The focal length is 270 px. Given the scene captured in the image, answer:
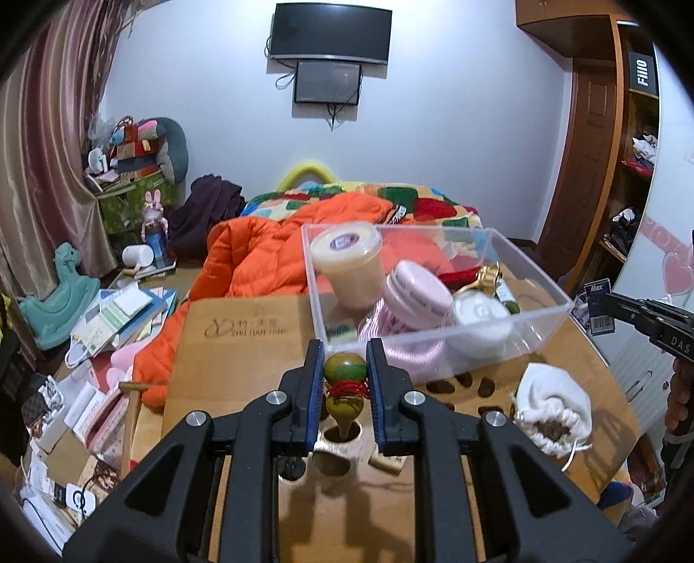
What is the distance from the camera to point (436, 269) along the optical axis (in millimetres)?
333

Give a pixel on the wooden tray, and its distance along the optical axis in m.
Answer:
(242, 347), 0.226 m

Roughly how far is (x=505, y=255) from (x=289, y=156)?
1.608 metres

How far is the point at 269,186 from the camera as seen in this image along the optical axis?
1674 mm

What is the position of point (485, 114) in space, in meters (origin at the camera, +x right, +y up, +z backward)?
(1.024, 1.225, -1.491)

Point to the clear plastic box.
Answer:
(534, 321)

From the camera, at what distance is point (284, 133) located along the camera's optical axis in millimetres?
1493

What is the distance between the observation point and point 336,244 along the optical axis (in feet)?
0.786

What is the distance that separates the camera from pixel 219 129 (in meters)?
1.389

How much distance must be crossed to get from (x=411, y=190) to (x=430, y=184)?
970 mm

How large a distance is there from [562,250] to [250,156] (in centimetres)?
257.5

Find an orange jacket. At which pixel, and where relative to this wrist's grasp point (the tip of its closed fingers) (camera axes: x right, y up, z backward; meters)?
(260, 255), offset (-0.129, 0.071, -0.253)

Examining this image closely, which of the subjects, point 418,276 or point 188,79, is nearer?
point 418,276

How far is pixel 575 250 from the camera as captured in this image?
1579mm

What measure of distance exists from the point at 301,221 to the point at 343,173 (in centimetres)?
142.4

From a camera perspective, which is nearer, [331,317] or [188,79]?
[331,317]

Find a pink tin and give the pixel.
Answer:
(416, 294)

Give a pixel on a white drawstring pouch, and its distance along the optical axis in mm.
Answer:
(551, 406), 149 mm

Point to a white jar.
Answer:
[479,321]

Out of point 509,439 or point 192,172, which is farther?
point 192,172

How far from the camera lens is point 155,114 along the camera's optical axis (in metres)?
1.194

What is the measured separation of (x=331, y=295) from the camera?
0.295 m

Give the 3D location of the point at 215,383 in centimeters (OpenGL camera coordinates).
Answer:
(-11.0, -8.8, -19.2)
